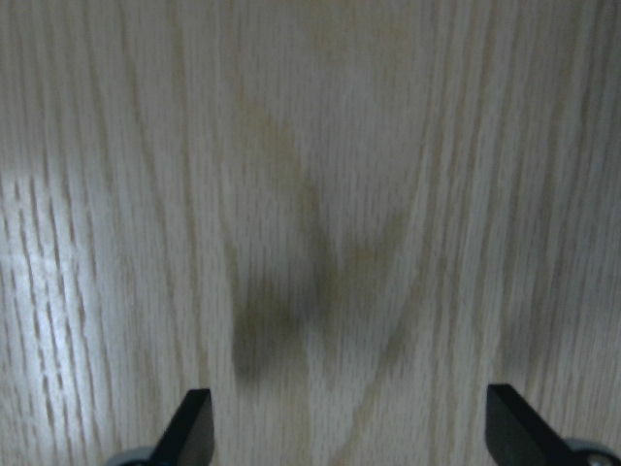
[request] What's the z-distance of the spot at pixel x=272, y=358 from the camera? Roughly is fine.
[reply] 7 inches
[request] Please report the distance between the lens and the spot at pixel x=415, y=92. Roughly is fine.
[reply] 6 inches
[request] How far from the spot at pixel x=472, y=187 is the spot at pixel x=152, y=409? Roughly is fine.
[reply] 6 inches
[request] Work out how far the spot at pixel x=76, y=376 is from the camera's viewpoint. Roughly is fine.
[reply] 7 inches
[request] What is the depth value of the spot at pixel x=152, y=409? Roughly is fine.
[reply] 7 inches
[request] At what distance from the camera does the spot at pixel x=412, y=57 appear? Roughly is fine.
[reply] 6 inches
